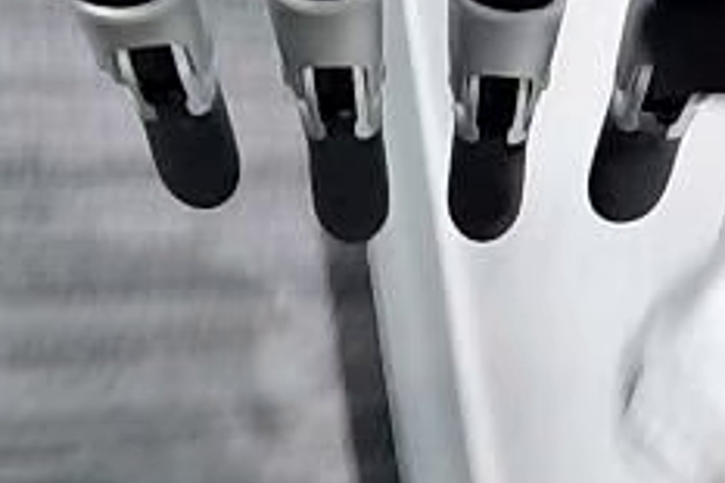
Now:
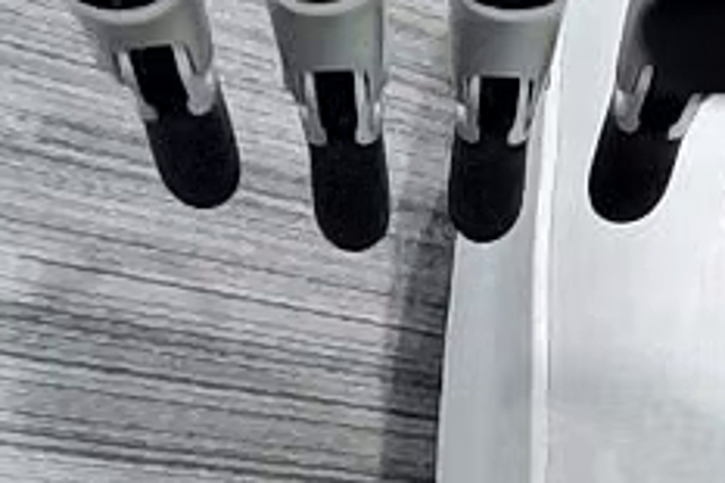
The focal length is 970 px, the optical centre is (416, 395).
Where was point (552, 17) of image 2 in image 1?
on the gripper
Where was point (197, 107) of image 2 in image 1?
on the gripper
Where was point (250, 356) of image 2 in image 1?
hidden
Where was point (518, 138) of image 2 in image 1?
on the gripper
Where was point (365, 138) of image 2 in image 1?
on the gripper
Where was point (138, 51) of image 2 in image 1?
on the gripper
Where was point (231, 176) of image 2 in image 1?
on the gripper
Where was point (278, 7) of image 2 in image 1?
on the gripper
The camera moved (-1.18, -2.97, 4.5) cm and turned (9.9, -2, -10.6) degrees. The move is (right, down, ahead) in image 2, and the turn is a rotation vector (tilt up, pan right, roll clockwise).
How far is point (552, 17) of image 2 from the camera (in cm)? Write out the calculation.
In image 1: it moves with the camera, so can't triangulate
Depth ≈ 14.5 cm
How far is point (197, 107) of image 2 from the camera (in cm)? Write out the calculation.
In image 1: it moves with the camera, so can't triangulate
Depth ≈ 15.1 cm
